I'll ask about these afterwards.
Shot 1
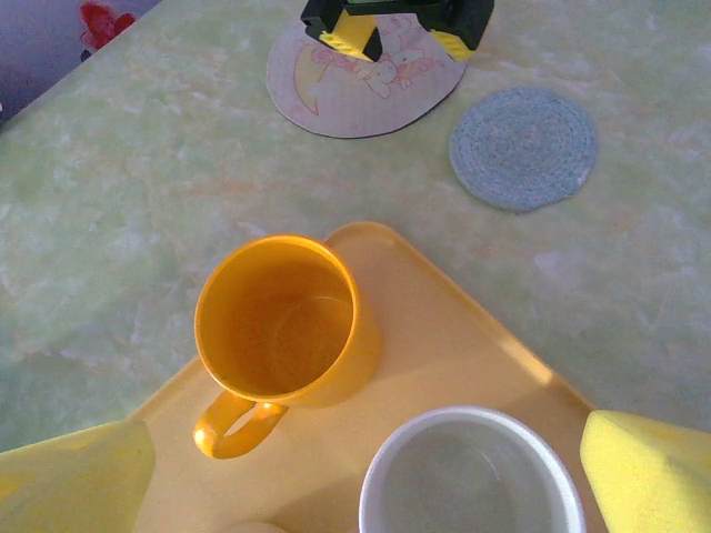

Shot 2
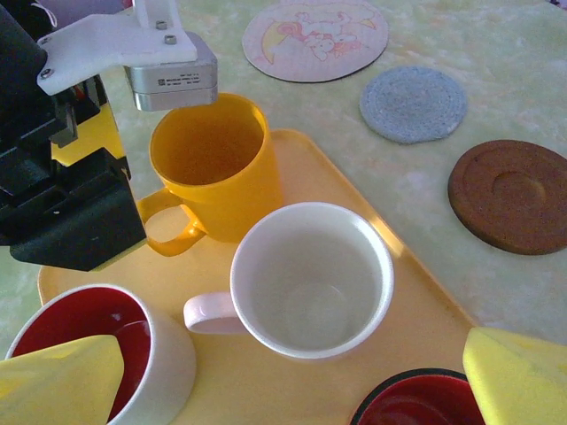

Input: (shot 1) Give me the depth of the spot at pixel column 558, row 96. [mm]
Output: That's 331 mm.
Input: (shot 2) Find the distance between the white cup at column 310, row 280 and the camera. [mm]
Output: Approximately 261 mm.
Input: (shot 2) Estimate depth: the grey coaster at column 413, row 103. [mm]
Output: Roughly 352 mm.
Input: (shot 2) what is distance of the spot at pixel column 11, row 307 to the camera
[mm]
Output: It's roughly 293 mm from the lens.
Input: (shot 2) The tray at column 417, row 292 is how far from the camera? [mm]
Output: Somewhere near 261 mm.
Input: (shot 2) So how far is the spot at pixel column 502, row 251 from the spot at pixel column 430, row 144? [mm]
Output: Around 117 mm, point to point.
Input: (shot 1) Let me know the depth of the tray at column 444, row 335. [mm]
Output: I'd say 283 mm.
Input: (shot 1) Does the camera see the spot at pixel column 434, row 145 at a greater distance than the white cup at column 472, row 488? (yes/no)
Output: Yes.
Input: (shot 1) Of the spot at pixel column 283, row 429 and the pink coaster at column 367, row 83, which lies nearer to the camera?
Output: The spot at pixel column 283, row 429 sits closer.
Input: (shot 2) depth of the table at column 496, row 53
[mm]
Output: 383 mm.
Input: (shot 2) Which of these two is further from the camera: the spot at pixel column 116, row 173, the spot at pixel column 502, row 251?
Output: Probably the spot at pixel column 502, row 251.
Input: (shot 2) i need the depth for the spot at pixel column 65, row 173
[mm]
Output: About 156 mm from the camera.
